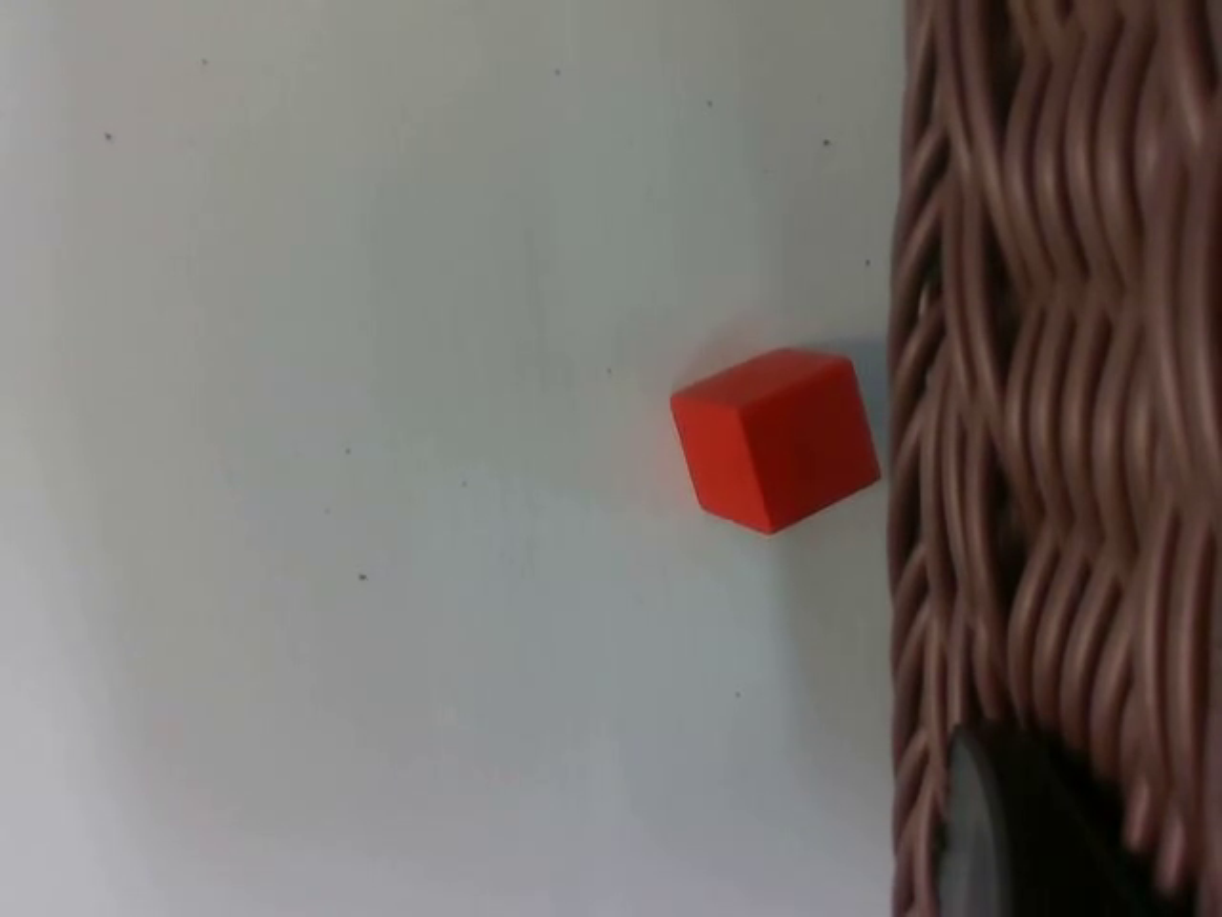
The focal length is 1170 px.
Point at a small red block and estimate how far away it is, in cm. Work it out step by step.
Pixel: (774, 440)
Edges: (690, 474), (863, 407)
Apparent span = √((863 - 690)² + (474 - 407)²) = 186 px
Physical span ≈ 4.0 cm
Depth = focal length × physical span / apparent span = 1170 × 4.0 / 186 = 25.2 cm
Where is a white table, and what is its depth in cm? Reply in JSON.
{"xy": [382, 476], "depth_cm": 23.2}
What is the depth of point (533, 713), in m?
0.253
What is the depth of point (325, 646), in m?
0.232
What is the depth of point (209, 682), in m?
0.223
